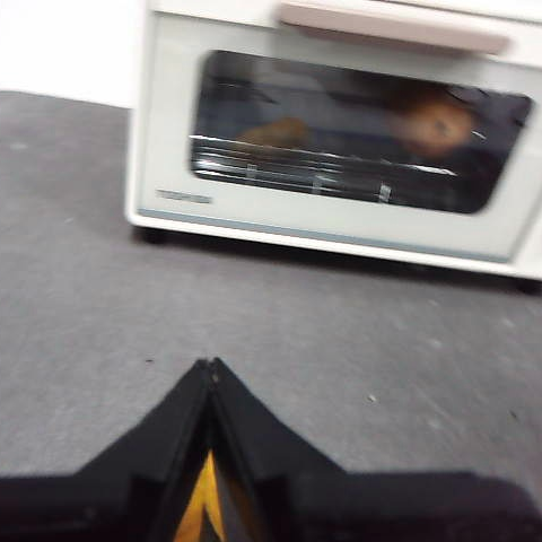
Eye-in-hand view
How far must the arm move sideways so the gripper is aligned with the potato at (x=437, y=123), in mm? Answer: 152 to the right
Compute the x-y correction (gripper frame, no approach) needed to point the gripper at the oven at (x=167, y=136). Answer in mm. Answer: 30 to the left, 34 up
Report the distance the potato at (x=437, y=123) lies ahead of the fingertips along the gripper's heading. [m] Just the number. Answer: 0.253
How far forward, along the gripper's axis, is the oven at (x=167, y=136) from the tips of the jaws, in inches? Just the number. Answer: 10.4
